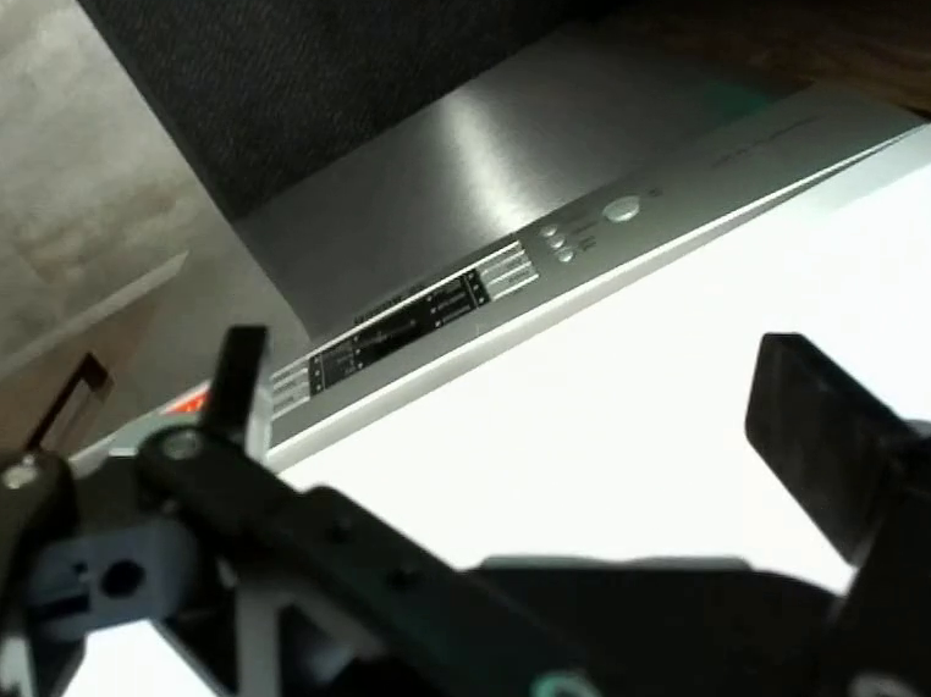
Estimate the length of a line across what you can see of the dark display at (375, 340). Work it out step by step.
Real span ≈ 11.8 cm
Edges: (309, 375), (482, 284)
Span in the image = √((482 − 309)² + (375 − 284)²) = 195 px
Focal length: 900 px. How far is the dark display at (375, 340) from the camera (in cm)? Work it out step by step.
Distance from the camera = focal length × real span ÷ span in the image = 900 × 11.8 ÷ 195 = 54.5 cm
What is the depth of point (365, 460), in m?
0.477
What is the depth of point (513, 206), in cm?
64.6
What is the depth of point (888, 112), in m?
0.457
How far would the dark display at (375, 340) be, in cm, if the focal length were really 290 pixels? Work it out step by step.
Distance from the camera = focal length × real span ÷ span in the image = 290 × 11.8 ÷ 195 = 17.5 cm
